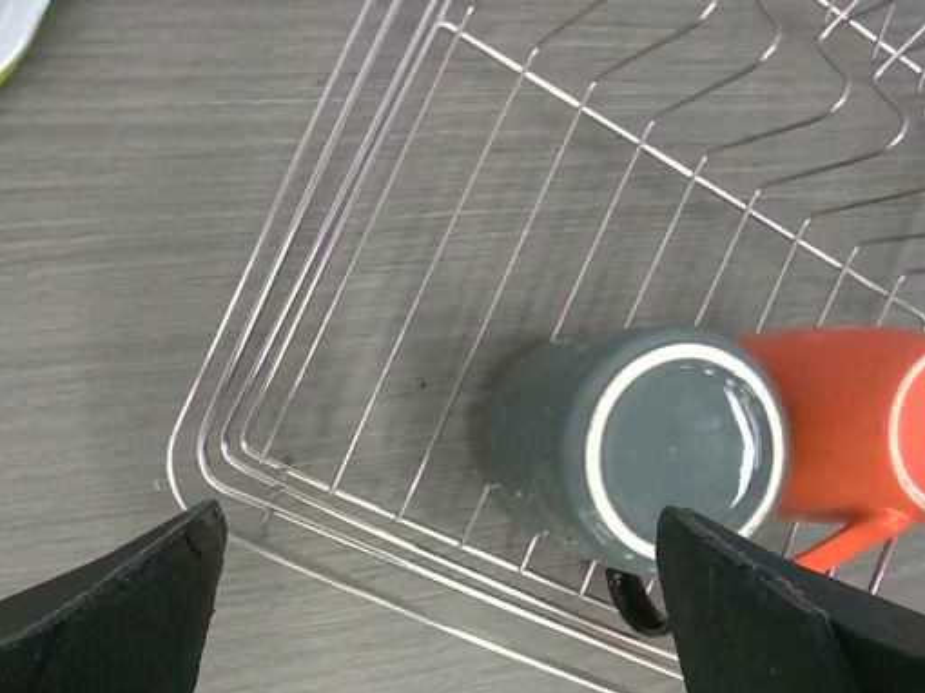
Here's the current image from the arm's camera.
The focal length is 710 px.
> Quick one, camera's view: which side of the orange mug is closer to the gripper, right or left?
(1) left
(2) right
1
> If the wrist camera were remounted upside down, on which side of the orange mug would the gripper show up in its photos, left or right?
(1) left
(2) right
2
